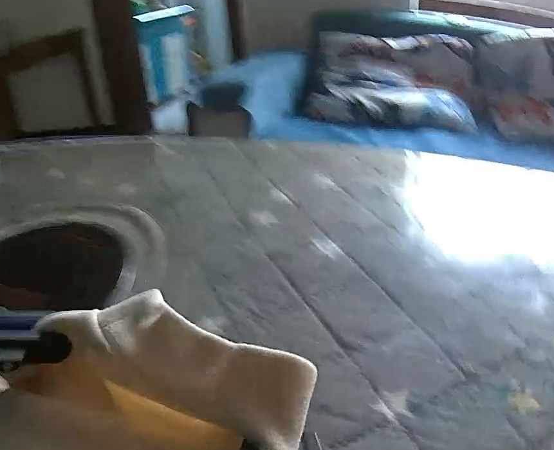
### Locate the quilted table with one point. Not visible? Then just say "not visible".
471,333

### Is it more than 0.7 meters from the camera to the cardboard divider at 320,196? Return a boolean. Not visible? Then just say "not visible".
not visible

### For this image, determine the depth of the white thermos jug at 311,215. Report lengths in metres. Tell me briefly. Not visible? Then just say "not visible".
not visible

